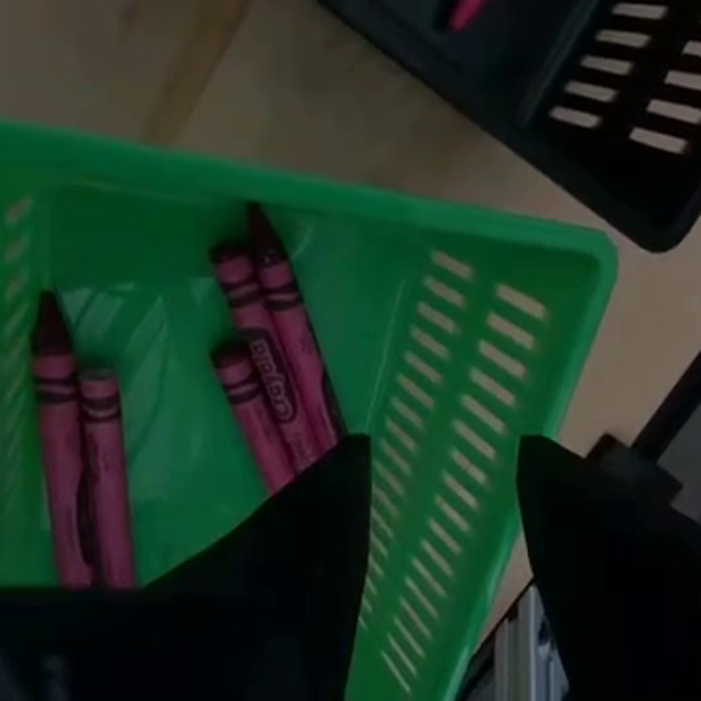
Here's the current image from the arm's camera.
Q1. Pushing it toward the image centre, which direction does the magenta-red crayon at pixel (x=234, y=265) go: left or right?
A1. right

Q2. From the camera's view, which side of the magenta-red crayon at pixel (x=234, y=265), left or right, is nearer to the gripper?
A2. right

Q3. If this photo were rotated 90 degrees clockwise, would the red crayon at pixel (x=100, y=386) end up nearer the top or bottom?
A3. top

